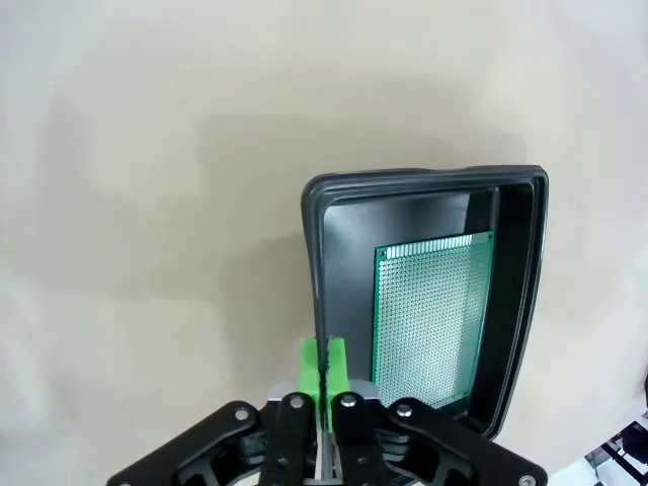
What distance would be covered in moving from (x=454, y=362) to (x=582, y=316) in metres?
0.15

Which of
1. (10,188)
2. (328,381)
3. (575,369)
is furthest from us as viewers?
(575,369)

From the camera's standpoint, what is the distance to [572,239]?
0.22m

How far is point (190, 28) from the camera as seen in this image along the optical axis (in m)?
0.14

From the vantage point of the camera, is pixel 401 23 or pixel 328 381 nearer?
pixel 328 381

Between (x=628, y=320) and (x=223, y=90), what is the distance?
399 mm

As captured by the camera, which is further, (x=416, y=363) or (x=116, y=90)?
(x=416, y=363)

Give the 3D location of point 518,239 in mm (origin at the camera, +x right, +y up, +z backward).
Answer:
(99, 4, -167)

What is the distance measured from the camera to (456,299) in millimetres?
181

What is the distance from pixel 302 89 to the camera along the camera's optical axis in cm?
16.4

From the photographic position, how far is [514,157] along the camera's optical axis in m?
0.20

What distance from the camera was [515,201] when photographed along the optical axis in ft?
0.54

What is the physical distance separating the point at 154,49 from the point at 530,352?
0.32 meters

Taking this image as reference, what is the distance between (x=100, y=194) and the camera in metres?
0.16

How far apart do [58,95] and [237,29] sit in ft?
0.32

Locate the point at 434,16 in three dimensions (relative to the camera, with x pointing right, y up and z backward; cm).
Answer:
(6.0, 12.4, -16.3)

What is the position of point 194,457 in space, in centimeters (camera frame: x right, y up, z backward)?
(-3.3, -5.4, -7.9)

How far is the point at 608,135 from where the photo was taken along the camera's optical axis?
0.21 m

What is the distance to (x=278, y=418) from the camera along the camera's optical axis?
100 mm

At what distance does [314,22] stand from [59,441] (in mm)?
319

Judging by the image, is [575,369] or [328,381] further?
[575,369]

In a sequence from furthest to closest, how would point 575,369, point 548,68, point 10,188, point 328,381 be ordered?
1. point 575,369
2. point 548,68
3. point 10,188
4. point 328,381

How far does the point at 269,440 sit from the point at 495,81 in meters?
0.21
